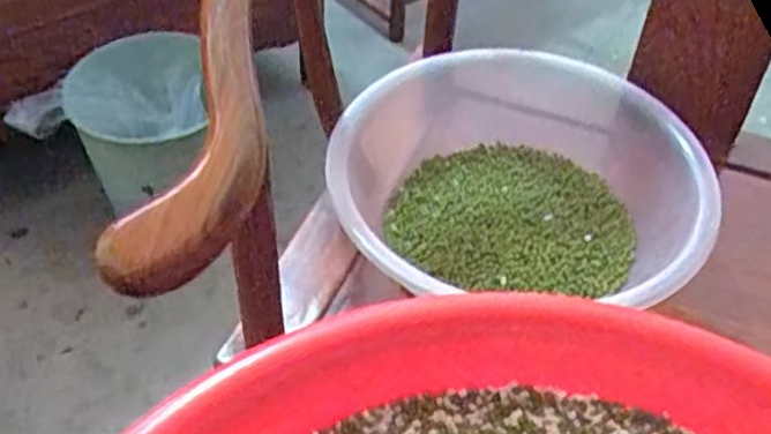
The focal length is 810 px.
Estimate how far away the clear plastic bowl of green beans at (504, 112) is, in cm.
70.5
